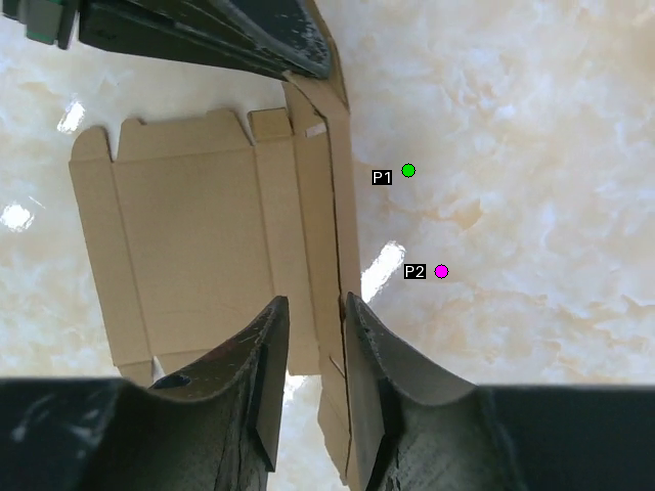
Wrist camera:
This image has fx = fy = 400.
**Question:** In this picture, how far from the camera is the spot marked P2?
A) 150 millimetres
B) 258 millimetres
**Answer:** B

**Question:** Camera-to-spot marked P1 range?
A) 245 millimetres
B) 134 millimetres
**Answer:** A

